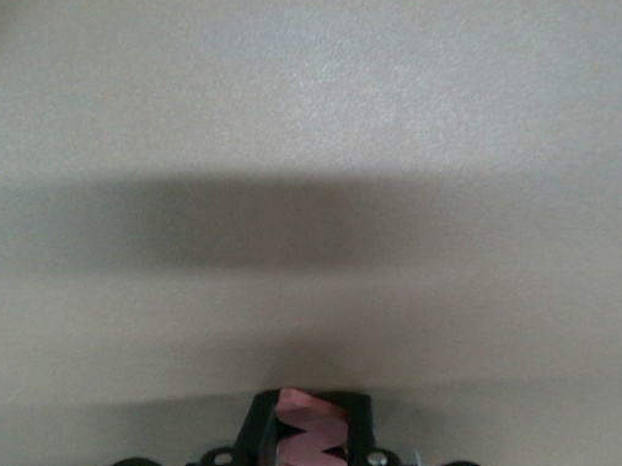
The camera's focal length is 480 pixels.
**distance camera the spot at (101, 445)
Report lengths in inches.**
The z-distance from the camera to the spot at (101, 445) is 6.5 in.

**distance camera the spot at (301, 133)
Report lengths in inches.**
The z-distance from the camera to the spot at (301, 133) is 5.7 in.

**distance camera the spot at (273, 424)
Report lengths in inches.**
The z-distance from the camera to the spot at (273, 424) is 5.9 in.

